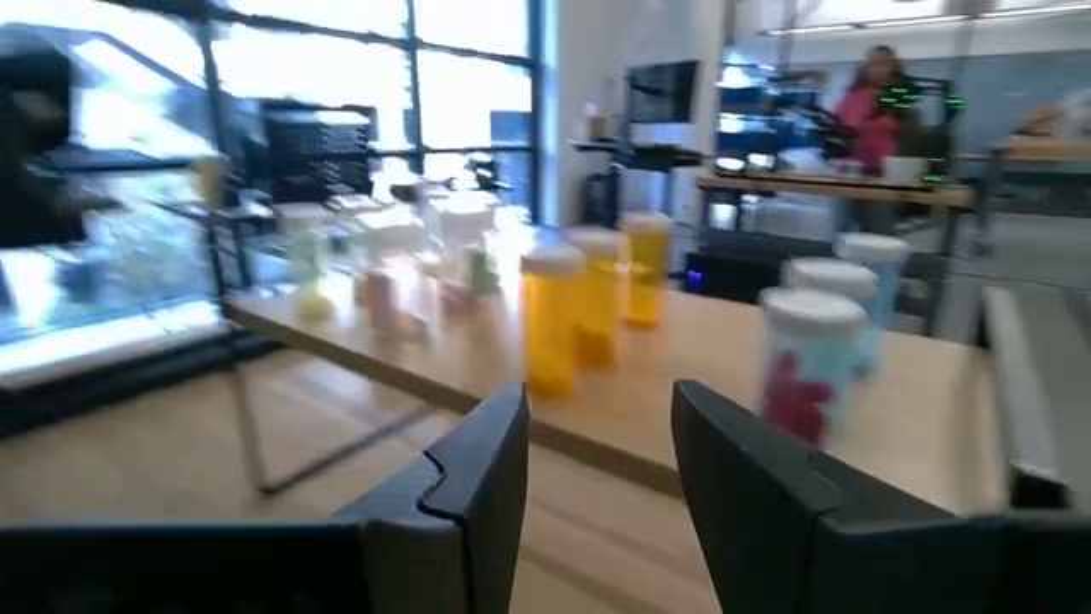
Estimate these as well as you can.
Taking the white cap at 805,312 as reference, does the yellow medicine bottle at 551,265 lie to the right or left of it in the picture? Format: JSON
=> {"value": "left"}
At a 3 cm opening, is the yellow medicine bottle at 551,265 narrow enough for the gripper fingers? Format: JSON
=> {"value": true}
